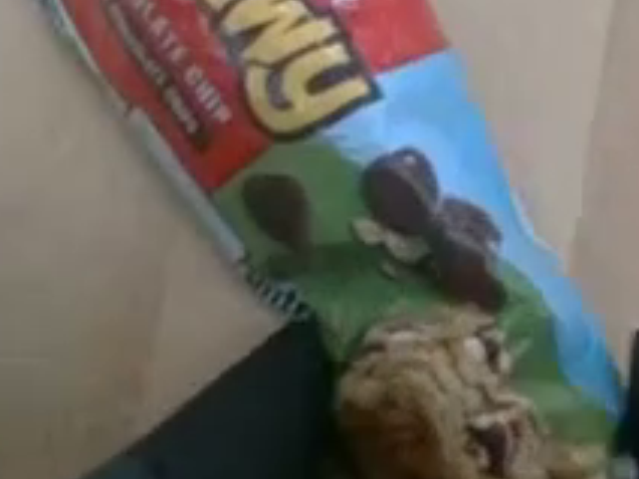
Looking at this photo, what's the depth of the red-and-blue Chewy bar seen at <330, 170>? Answer: 9.1 cm.
From this vantage point, how far off is the spot at pixel <384, 67>? Answer: 9.1 cm.
If you stretched a string from the spot at pixel <384, 67> straight to the red-and-blue Chewy bar seen at <330, 170>, how long would it be? Answer: 1.1 cm.
Using depth, how far is the spot at pixel <46, 450> from the spot at pixel <381, 411>? Answer: 3.7 cm.
How far back from the lens is the spot at pixel <381, 411>? Answer: 8.8 cm.
Work out how far the spot at pixel <203, 323> is from the camera's viewpoint. Answer: 10.7 cm.
I'm trying to figure out if the spot at pixel <46, 450> or the spot at pixel <254, 426> is closer to the camera. Which? Answer: The spot at pixel <254, 426>.
What's the depth to the spot at pixel <287, 375>? Answer: 9.1 cm.
